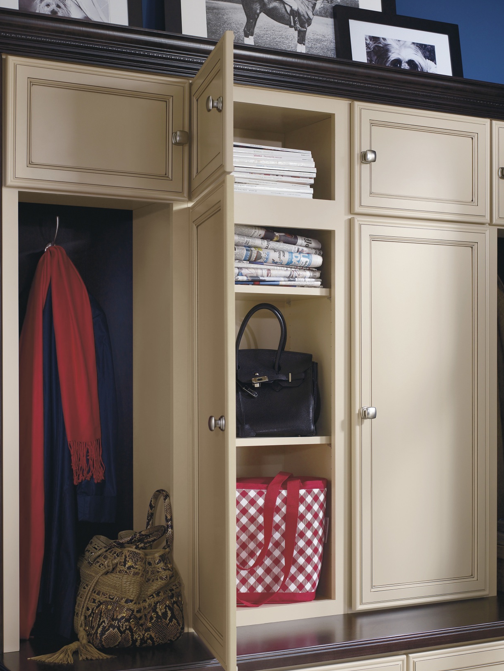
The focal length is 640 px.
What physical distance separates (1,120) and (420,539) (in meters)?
1.84

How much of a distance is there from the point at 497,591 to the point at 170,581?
1.24 metres

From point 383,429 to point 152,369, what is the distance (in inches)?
31.3

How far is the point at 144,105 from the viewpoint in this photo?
6.41ft

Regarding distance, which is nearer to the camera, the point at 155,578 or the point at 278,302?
the point at 155,578

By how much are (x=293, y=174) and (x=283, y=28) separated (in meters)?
0.68

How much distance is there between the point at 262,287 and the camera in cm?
201

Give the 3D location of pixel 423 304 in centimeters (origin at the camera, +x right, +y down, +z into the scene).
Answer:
(59, -11, 219)

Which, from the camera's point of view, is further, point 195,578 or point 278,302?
point 278,302

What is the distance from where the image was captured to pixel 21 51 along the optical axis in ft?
5.97

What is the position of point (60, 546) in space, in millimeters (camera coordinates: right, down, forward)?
(-601, 662, 2013)

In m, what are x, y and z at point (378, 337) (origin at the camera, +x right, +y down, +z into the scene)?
(0.42, 0.01, 2.13)

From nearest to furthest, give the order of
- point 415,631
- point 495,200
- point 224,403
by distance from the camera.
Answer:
point 224,403 → point 415,631 → point 495,200

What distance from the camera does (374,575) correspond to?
2.09m

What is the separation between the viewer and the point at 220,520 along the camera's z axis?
169cm

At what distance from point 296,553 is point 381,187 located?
1.23m

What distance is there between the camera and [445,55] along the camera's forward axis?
8.60 ft

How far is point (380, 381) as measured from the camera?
213 cm

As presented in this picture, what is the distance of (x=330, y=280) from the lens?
2130 mm

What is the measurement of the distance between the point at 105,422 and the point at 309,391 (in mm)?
705

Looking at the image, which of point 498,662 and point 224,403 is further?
point 498,662

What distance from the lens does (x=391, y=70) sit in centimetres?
212

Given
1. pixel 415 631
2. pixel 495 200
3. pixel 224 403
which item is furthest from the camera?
pixel 495 200
